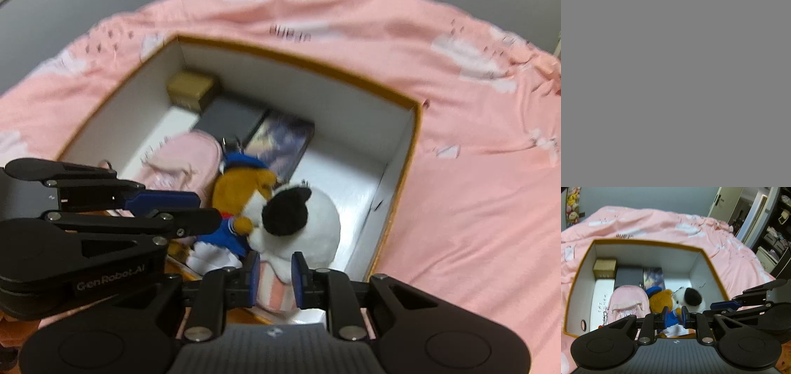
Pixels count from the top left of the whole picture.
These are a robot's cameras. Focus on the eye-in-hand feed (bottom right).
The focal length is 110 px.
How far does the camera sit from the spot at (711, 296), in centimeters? Somewhere near 25.7 cm.
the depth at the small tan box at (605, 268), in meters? Roughly 0.214 m.
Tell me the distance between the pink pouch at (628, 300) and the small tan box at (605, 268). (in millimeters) approx 109 mm
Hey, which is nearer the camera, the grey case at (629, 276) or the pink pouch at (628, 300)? I'd say the pink pouch.
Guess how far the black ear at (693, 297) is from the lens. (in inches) Around 7.9 in.
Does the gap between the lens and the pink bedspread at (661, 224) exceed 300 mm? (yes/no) yes
